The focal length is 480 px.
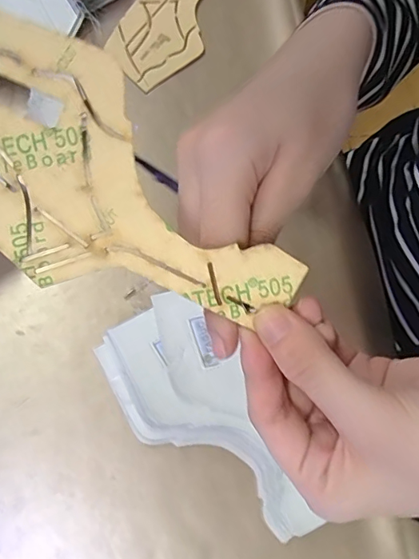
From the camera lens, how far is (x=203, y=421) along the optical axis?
0.316 m

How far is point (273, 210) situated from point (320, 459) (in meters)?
0.101

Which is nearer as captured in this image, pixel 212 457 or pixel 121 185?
pixel 121 185

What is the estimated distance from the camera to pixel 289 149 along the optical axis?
19.7cm

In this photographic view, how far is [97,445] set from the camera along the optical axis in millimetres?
328

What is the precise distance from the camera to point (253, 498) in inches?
12.76

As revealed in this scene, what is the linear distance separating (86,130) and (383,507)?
181 millimetres

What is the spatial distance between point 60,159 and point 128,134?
28mm

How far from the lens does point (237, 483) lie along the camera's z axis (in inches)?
12.84

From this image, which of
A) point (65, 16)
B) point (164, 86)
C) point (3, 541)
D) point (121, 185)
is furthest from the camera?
point (164, 86)

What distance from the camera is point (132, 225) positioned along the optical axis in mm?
181

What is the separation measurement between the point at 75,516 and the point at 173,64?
0.371 meters

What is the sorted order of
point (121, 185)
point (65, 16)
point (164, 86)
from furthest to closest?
point (164, 86)
point (65, 16)
point (121, 185)

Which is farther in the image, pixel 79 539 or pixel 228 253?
pixel 79 539

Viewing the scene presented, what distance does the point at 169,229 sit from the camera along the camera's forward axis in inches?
7.20

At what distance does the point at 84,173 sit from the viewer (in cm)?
17.7

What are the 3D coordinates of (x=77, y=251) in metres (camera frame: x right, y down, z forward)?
(-0.052, -0.011, 0.181)

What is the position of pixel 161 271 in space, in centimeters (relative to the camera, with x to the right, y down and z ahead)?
(-1.9, -0.4, 18.5)

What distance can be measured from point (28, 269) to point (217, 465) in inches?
8.23

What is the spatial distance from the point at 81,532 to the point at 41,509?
0.097ft

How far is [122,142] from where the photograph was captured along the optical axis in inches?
6.97

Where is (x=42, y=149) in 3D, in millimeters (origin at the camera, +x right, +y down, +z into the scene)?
(-64, -50, 175)

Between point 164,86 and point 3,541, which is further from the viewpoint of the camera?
point 164,86
